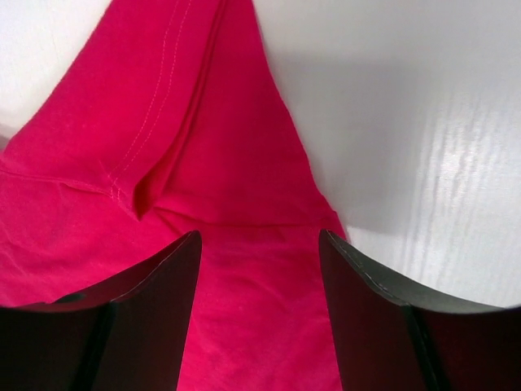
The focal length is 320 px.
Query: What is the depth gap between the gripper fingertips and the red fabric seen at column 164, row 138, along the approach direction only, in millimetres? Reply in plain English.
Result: The along-axis distance from the fingertips to the red fabric seen at column 164, row 138 works out to 49 millimetres.
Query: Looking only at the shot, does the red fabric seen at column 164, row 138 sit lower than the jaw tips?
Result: No.
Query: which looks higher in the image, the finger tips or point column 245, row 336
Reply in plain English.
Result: The finger tips are higher in the image.
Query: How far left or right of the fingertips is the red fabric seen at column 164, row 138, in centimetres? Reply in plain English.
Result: The horizontal offset in the image from the tool tip to the red fabric seen at column 164, row 138 is 5.0 centimetres to the left.
